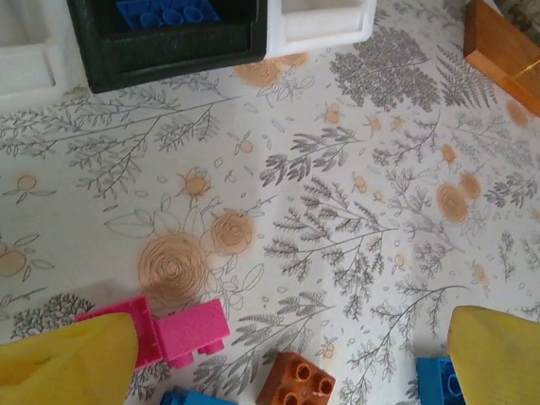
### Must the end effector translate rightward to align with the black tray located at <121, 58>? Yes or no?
No

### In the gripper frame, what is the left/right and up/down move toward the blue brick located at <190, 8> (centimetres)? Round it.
Move the gripper 7 cm left and 8 cm up.

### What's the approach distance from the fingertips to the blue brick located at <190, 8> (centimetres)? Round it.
Roughly 21 cm ahead of the tips.

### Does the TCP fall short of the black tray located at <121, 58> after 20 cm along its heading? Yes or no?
No

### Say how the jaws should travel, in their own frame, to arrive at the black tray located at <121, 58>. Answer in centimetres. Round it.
The fingertips will meet the black tray located at <121, 58> after a gripper-frame move of 9 cm left, 5 cm up and 14 cm forward.

